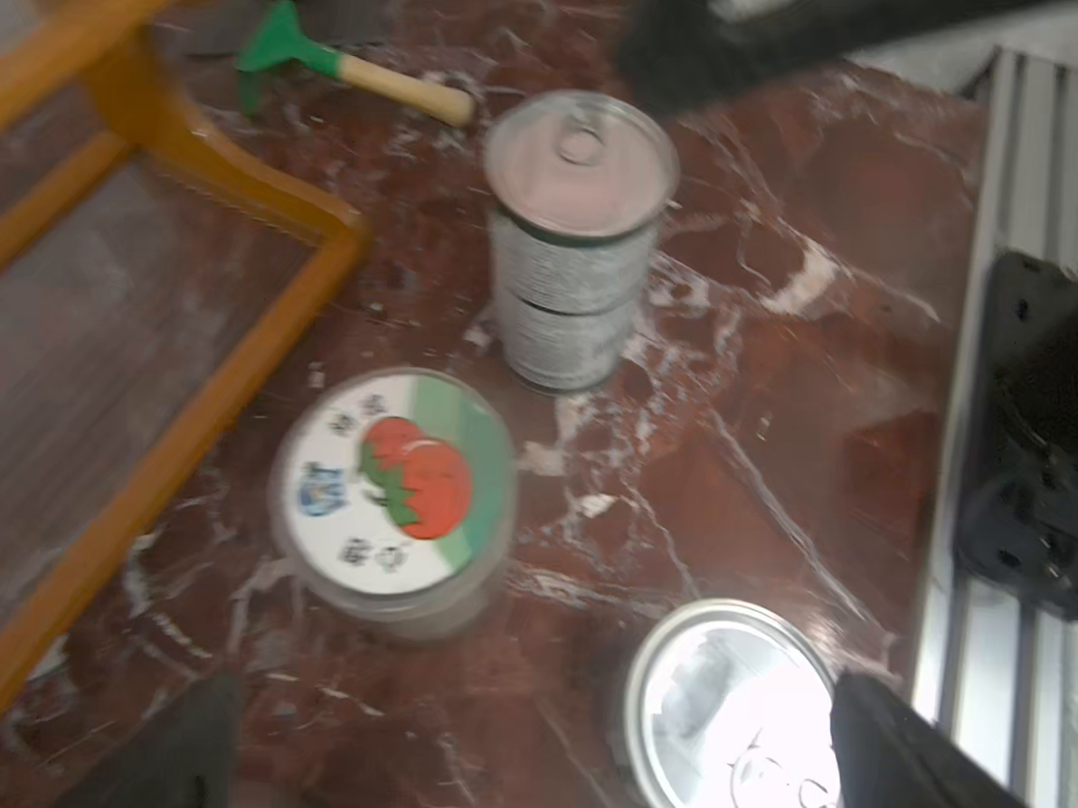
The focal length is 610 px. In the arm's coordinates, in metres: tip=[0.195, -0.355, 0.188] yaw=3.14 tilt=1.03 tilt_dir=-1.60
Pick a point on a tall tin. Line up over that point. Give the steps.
Tall tin: at (576, 157)
Where the gripper would land: (512, 749)
Error right in the picture ≈ 0.023 m
Error up in the picture ≈ 0.191 m
Picture right, in the arm's axes = (cos(yaw), sin(yaw)) = (cos(3.14), sin(3.14)) = (-1.000, 0.002)
Picture up, in the arm's axes = (-sin(yaw), cos(yaw)) = (-0.002, -1.000)
Move = error right * picture right + error up * picture up = 0.023 * (-1.000, 0.002) + 0.191 * (-0.002, -1.000) = (-0.023, -0.191) m
New position = tip + move = (0.195, -0.355) + (-0.023, -0.191) = (0.172, -0.546) m
Distance to move = sqrt((-0.023)^2 + (-0.191)^2) = 0.192 m
Lined up before the move (within 0.02 m)? 0.192 >= 0.02, so no
